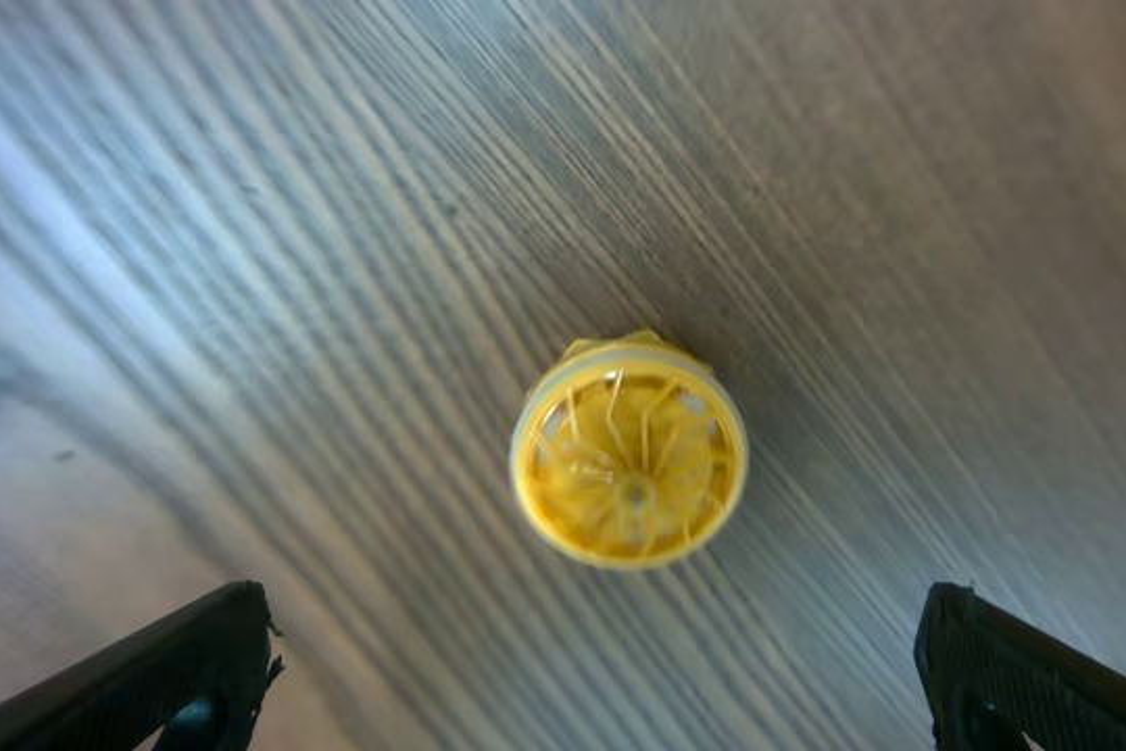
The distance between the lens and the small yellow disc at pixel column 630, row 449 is 14.4 cm.
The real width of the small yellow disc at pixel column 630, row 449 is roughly 5.1 cm.
